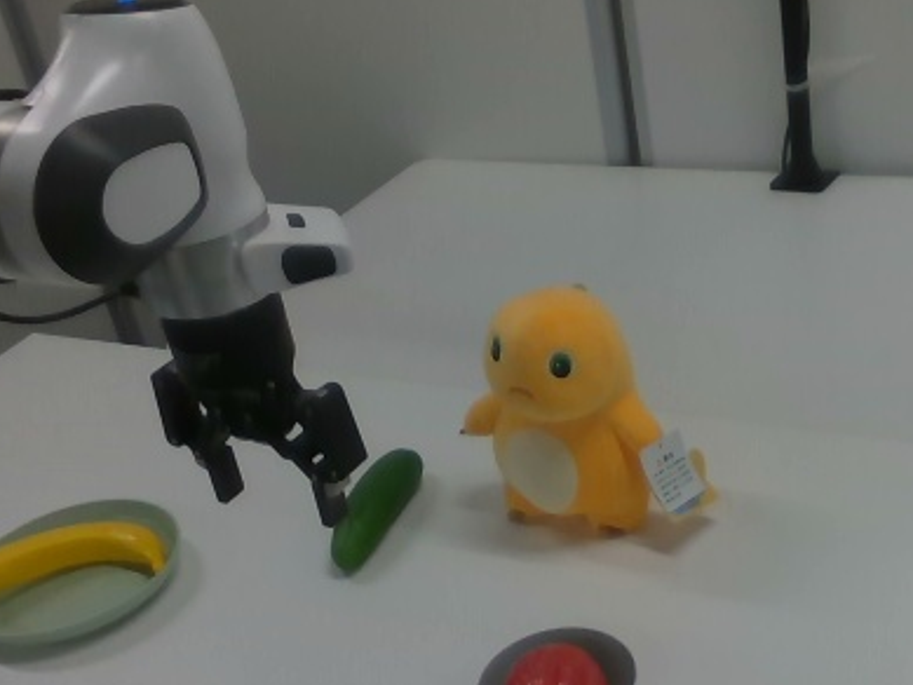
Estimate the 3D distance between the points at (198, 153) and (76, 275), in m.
0.102
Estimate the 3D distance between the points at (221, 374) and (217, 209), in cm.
10.7
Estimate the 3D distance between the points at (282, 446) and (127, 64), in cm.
26.0
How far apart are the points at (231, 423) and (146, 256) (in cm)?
19.3
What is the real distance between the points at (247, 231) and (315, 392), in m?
0.113
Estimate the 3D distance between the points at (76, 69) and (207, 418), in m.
0.259
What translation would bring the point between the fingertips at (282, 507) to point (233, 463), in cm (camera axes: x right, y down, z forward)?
-3.7, -3.1, 1.3
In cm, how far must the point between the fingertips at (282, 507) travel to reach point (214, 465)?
5.4
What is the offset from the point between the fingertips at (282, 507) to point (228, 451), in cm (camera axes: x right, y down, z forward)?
-3.9, -3.9, 0.6
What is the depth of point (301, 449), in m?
0.922
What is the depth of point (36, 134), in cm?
72.3
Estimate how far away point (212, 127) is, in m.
0.804
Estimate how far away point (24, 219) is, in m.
0.722
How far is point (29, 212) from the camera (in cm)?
71.9
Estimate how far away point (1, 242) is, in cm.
73.8
